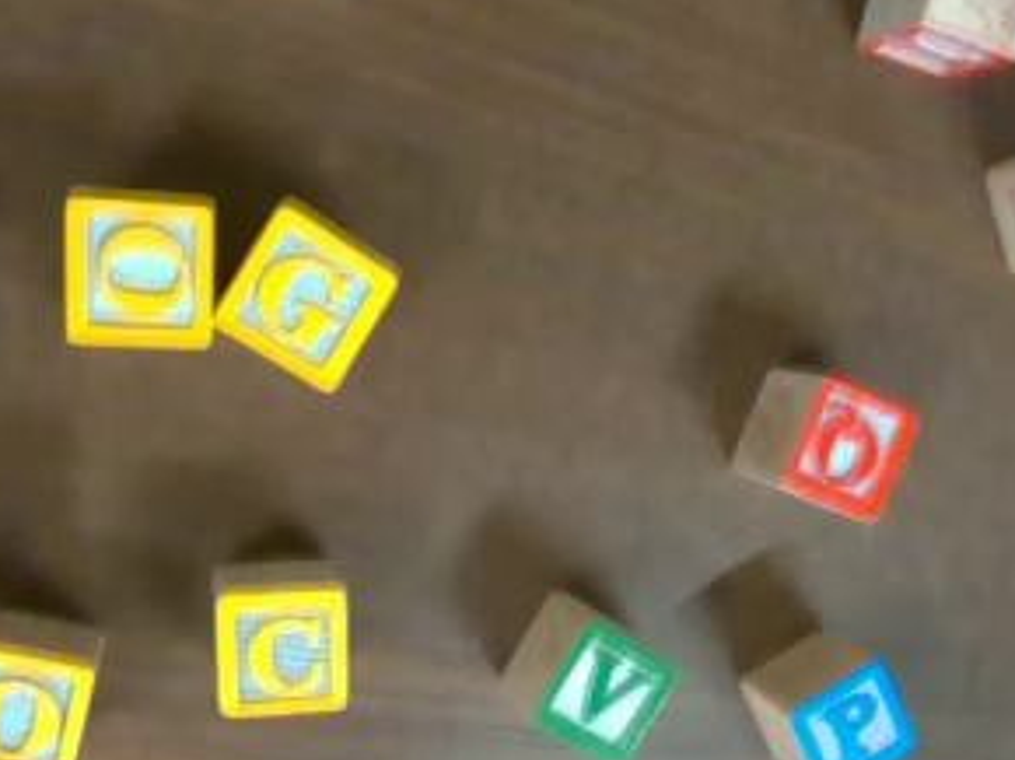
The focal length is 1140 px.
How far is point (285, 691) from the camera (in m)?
0.269
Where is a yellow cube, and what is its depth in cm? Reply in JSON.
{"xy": [313, 292], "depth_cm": 25.0}
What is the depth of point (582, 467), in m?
0.306
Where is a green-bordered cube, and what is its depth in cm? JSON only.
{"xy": [593, 681], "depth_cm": 28.7}
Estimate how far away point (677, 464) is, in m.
0.313
